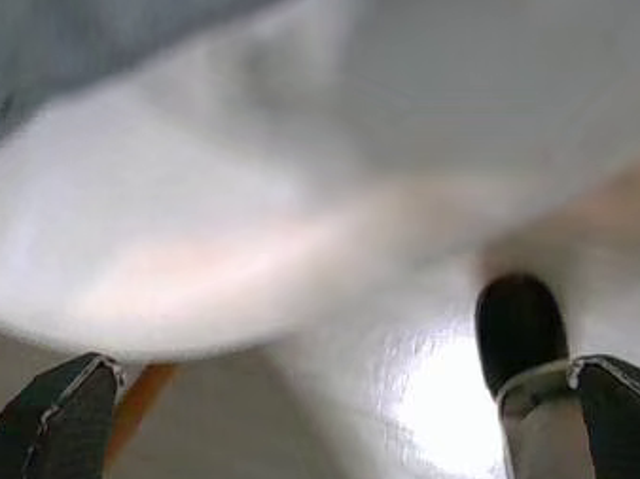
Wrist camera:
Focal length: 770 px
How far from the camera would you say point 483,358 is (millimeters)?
around 578 millimeters
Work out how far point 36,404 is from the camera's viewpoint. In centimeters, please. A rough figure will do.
around 9 centimeters
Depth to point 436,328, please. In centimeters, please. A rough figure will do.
around 66 centimeters
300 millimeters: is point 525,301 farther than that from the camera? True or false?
true
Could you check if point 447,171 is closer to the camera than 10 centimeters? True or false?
false
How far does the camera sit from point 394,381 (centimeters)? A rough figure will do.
around 67 centimeters
